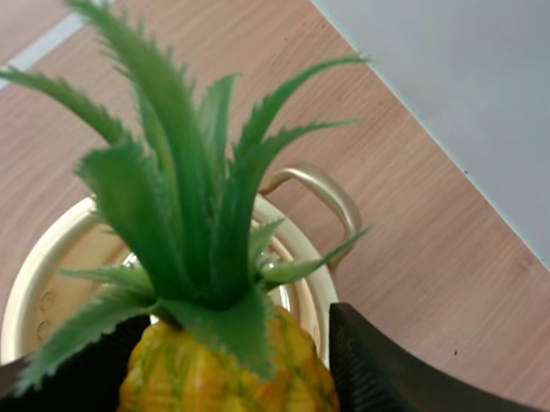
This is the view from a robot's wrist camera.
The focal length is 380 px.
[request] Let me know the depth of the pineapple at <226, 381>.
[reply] Depth: 7.4 centimeters.
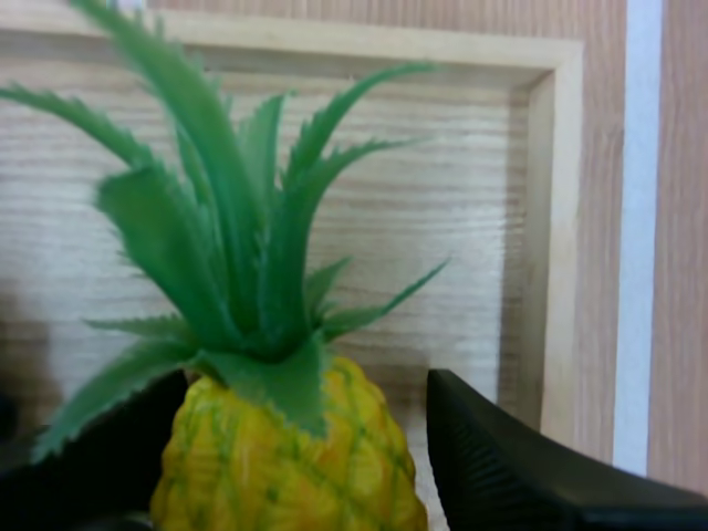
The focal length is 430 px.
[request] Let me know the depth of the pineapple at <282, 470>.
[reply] Depth: 7.2 centimeters.
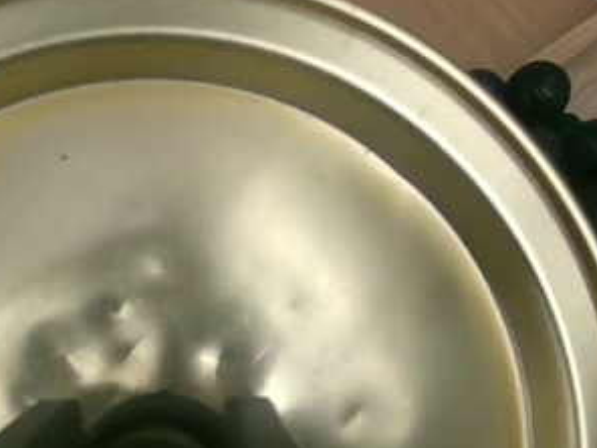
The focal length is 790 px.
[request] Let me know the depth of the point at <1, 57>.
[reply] Depth: 14.5 centimeters.
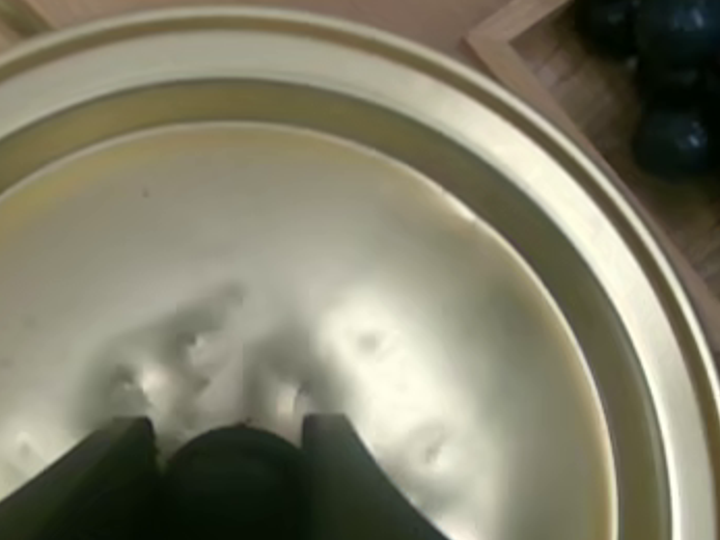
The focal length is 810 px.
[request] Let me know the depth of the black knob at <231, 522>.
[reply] Depth: 11.3 centimeters.
